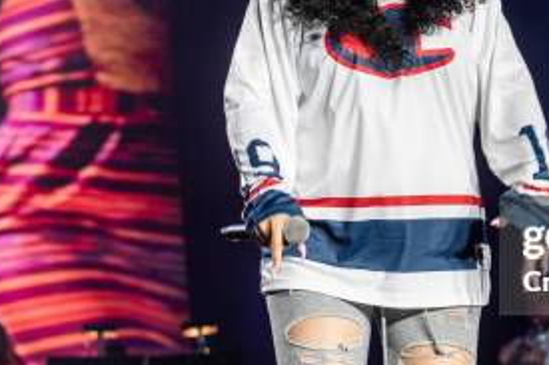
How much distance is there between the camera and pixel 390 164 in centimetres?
234

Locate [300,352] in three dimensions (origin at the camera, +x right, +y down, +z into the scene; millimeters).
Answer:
(44, 280, 2275)

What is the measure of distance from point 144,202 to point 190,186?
0.27 metres

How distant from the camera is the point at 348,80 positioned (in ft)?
7.86

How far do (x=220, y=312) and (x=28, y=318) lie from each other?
43.2 inches

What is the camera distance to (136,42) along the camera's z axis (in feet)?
25.8

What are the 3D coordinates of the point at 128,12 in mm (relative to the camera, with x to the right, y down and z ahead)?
(-833, -974, 7885)

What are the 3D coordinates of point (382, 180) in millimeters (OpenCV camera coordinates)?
(184, -3, 2335)

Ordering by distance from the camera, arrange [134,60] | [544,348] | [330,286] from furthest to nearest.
[134,60] → [544,348] → [330,286]

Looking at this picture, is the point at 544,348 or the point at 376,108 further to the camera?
the point at 544,348

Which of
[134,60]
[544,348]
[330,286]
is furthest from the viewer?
[134,60]

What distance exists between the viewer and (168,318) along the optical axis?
786 centimetres

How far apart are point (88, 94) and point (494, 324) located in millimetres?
2656

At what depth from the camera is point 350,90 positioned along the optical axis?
2.39 meters

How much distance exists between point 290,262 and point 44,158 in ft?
18.6

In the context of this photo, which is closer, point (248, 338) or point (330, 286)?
point (330, 286)

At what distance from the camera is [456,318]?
234 centimetres

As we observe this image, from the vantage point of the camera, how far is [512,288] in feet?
21.9

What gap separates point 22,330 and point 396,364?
5823 millimetres

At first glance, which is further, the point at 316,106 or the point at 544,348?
the point at 544,348

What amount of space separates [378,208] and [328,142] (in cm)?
15

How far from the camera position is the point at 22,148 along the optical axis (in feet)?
25.6

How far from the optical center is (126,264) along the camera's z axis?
7.75 metres
